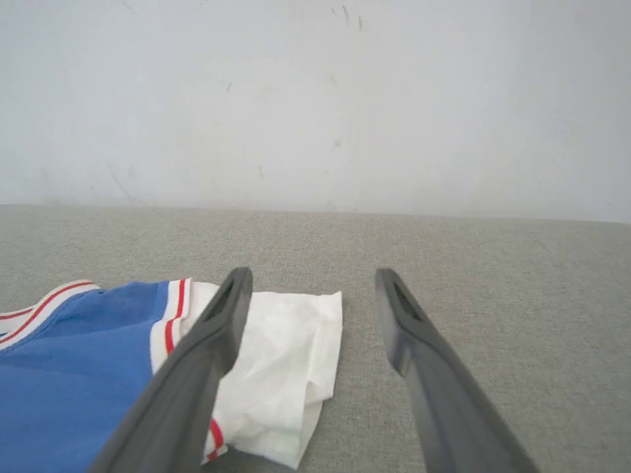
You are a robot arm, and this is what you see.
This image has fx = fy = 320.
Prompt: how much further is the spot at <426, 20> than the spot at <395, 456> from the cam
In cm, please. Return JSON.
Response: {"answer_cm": 21.1}

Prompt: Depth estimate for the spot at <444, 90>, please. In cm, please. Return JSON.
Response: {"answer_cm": 43.1}

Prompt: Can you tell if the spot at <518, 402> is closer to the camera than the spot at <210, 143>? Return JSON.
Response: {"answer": true}

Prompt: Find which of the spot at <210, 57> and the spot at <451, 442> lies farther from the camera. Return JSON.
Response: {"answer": "spot at <210, 57>"}

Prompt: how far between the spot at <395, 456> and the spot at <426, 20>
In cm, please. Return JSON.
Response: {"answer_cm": 44.2}

